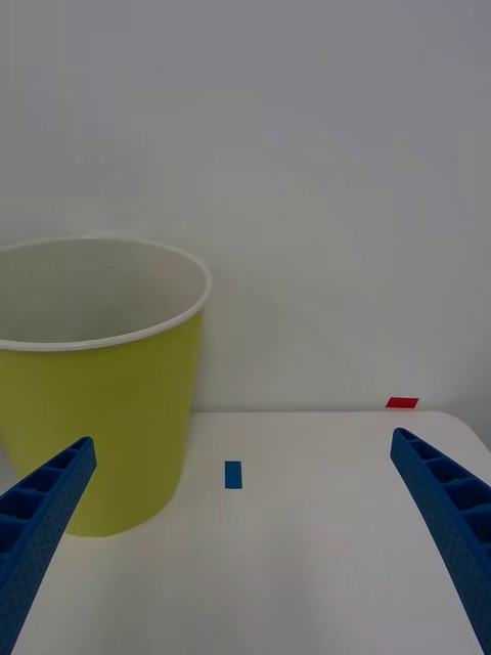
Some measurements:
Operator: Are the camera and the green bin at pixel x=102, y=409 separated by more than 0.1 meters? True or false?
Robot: True
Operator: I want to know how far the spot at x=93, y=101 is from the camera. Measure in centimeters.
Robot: 35.1 centimeters
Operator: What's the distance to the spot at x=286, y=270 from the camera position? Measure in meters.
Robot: 0.447 meters
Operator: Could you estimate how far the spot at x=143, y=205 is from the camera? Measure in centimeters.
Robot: 39.7 centimeters
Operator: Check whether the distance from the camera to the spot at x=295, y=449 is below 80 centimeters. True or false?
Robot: True
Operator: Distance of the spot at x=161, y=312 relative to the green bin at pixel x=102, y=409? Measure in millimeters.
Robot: 160 millimeters
